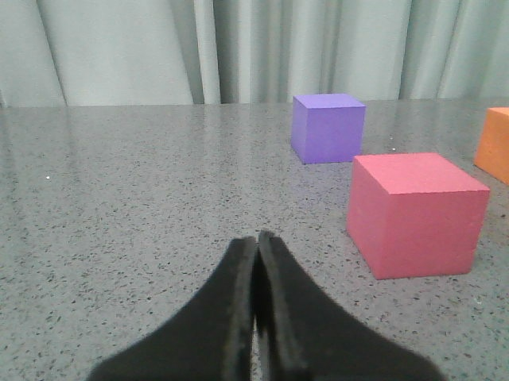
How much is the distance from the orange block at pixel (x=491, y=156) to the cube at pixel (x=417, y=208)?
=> 21.1 centimetres
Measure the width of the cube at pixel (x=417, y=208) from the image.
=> 8.6 centimetres
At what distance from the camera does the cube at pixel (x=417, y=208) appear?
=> 22.1 centimetres
